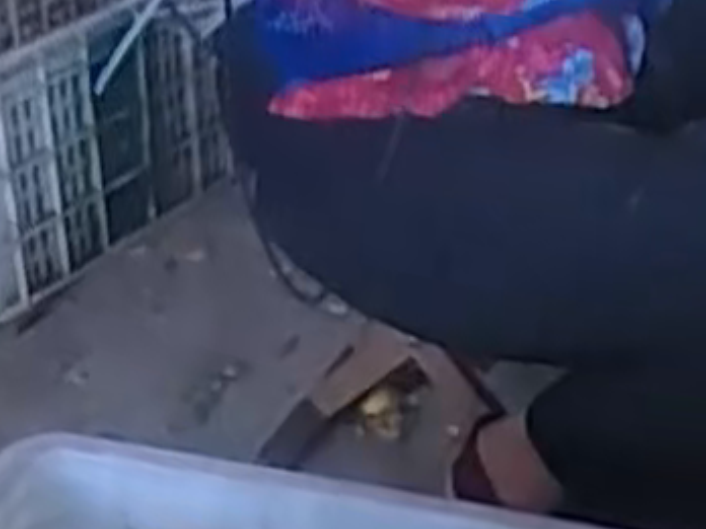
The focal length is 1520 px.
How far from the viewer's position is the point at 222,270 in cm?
169.9

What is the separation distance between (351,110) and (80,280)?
0.672 m

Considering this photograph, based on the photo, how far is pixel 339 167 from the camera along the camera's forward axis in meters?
1.096

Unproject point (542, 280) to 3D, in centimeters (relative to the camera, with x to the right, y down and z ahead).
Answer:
(12.9, 1.1, 103.5)

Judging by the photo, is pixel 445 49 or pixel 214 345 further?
pixel 214 345

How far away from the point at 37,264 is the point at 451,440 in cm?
51.8

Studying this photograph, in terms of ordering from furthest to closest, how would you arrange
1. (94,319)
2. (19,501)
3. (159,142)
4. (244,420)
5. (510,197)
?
(159,142), (94,319), (244,420), (510,197), (19,501)

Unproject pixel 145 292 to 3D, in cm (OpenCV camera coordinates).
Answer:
(-22.6, 3.1, 165.2)

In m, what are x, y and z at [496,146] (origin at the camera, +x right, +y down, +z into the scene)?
(0.096, -0.079, 1.019)

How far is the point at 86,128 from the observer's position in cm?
164.2

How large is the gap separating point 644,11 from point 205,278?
65.0 centimetres

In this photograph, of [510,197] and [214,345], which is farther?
[214,345]

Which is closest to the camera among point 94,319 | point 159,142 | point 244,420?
point 244,420

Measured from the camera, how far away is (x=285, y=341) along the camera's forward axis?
1.538 meters

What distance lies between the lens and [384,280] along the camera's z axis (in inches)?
43.27

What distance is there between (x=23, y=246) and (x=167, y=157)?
238 mm

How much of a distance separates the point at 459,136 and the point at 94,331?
0.645 meters

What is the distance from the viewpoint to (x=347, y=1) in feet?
3.323

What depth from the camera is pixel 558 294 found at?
103.2 cm

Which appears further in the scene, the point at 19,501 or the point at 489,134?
the point at 489,134

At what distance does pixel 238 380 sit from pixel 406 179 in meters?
0.462

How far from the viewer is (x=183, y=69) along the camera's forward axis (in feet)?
5.756

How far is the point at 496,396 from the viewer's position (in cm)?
128.7
